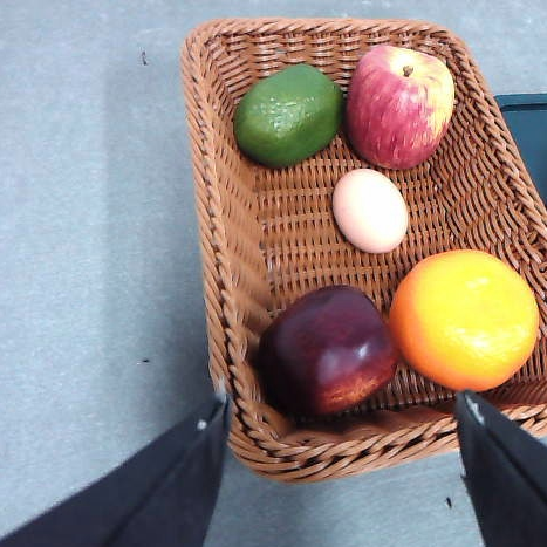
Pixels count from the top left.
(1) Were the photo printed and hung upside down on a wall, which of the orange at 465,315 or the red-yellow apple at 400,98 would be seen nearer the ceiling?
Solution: The orange.
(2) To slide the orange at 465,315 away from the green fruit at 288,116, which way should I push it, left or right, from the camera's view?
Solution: Right.
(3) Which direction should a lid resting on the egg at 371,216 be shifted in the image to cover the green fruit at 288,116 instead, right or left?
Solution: Left.
